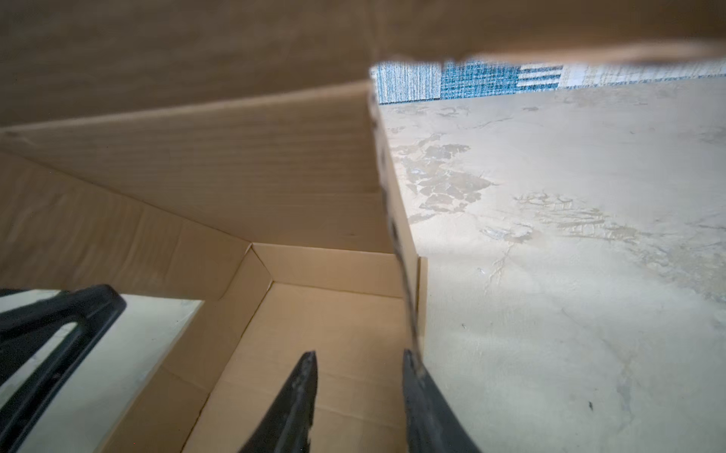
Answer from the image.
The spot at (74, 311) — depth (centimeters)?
It's roughly 11 centimeters from the lens.
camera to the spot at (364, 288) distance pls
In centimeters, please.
22 centimeters or so.
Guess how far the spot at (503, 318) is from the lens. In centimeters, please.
19 centimeters or so.
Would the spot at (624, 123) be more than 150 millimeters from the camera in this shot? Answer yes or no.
yes
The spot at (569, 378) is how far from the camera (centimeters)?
About 16 centimeters.
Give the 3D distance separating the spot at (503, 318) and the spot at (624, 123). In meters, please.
Roughly 0.36 meters.
